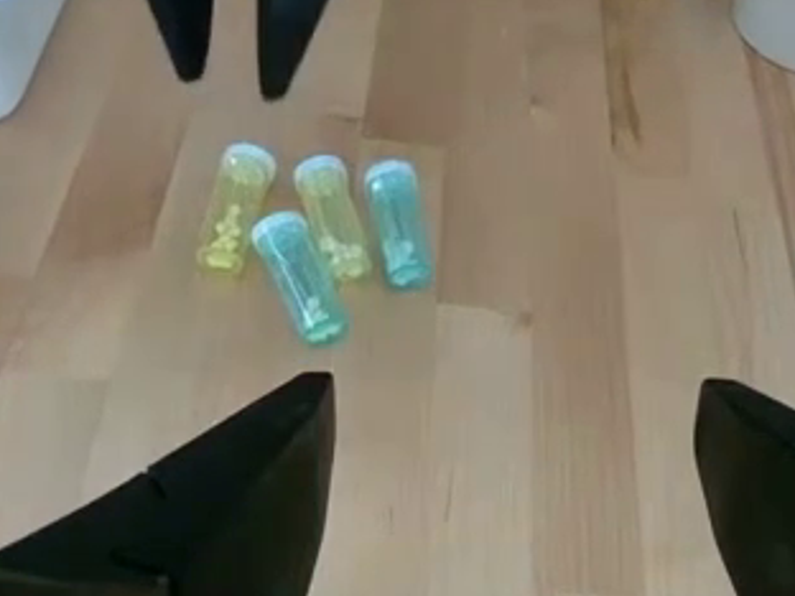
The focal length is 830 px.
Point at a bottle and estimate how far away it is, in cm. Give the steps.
Pixel: (301, 281)
Opposite edges: (271, 215), (333, 343)
Size in pixels = √((333 - 271)² + (343 - 215)²) = 142 px
Actual size ≈ 6.7 cm
Distance = focal length · actual size / size in pixels = 830 · 6.7 / 142 = 39.2 cm
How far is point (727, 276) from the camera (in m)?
0.434
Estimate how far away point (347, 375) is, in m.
0.375
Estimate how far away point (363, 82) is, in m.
0.476
